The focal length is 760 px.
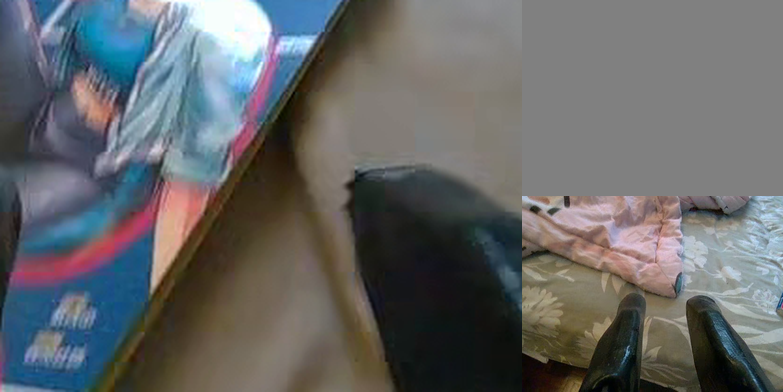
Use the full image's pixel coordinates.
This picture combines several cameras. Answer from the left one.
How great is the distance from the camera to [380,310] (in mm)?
99

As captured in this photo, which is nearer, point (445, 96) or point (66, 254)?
point (66, 254)

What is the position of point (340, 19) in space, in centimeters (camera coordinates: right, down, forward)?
(2.3, -5.3, 22.7)

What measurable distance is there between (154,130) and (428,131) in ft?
0.250

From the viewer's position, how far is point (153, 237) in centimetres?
18.1

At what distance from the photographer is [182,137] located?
0.194 m

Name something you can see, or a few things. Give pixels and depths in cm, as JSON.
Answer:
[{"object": "comic book", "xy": [43, 98], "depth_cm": 19.9}]

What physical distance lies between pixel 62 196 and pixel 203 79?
0.050m

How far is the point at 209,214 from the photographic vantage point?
188mm

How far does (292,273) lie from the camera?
194mm

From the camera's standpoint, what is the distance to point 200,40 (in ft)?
0.685

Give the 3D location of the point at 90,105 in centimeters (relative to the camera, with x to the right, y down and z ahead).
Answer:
(-4.6, -2.4, 19.9)

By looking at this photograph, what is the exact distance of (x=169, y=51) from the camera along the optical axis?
0.207 m

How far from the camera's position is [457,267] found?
0.075 metres

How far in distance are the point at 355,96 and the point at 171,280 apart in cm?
7.6

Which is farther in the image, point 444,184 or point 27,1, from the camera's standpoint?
point 27,1

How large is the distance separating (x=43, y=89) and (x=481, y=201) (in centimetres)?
14.7
